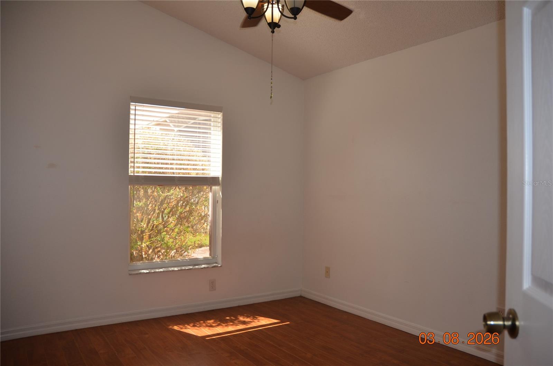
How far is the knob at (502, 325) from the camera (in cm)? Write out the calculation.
Edges: (482, 323), (519, 323)
Actual span ≈ 8.4 cm
Apparent span = 519 - 482 = 37 px
Focal length ≈ 410 px
Depth = focal length · actual span / apparent span = 410 · 8.4 / 37 = 93.1 cm
